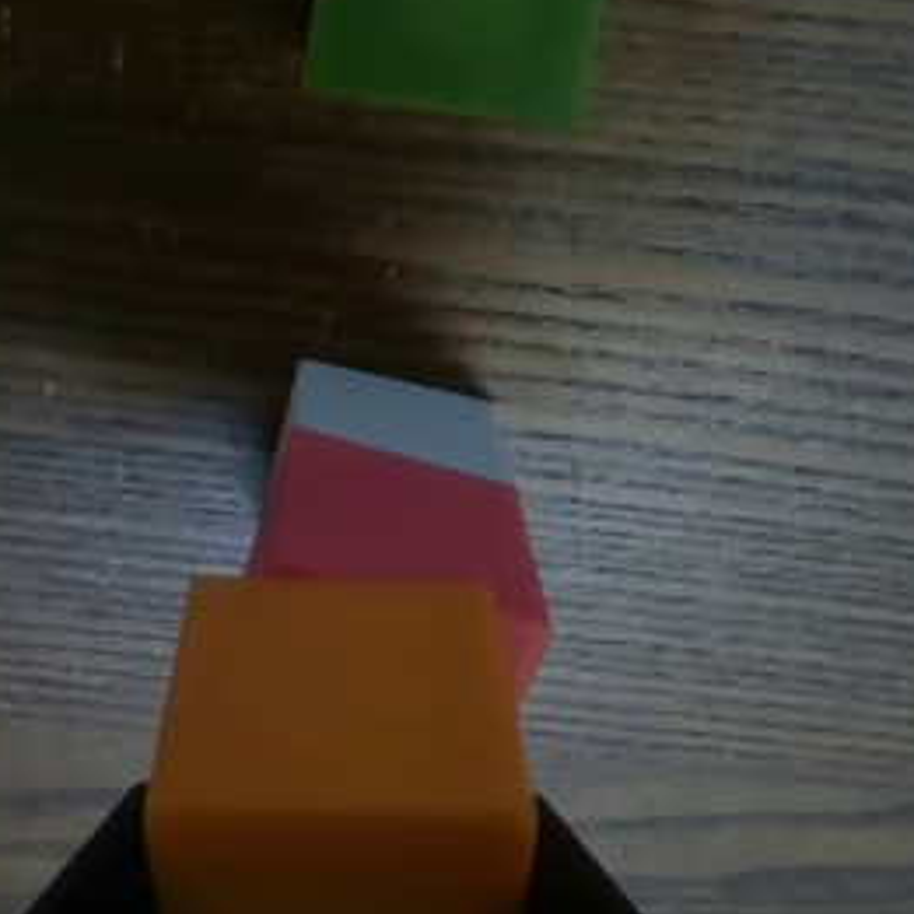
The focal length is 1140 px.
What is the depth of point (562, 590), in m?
0.16
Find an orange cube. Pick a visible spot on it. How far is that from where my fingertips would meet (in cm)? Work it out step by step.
Where the fingertips would meet: at (324, 860), depth ≈ 9.6 cm
Orange cube: at (341, 789), depth ≈ 8.0 cm
Forward = object depth - fingertip depth = 8.0 - 9.6 = -1.6 cm
Right of the fingertips ≈ 0.1 cm
Down from the fingertips ≈ -1.1 cm
Distance = √(forward² + right² + down²) = √((-1.6)² + 0.1² + (-1.1)²) = 1.9 cm
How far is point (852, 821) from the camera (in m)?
0.17
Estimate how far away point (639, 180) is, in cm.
13.3
